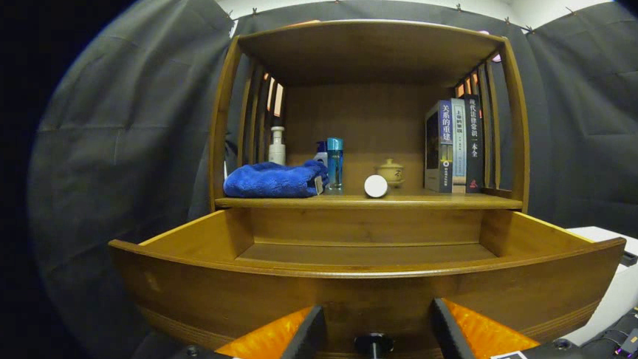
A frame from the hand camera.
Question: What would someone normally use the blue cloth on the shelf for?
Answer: A cloth like that is normally used for drying or wiping things.

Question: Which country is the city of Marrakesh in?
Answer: Morocco

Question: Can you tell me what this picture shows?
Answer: A wooden cabinet with an open, empty drawer and a shelf holding a few household items, set against dark fabric, with gripper jaws at the bottom edge.

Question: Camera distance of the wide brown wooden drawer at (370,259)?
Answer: 40 cm.

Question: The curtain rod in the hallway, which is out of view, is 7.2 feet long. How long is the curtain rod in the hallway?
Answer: The curtain rod in the hallway is 7.2 feet long.

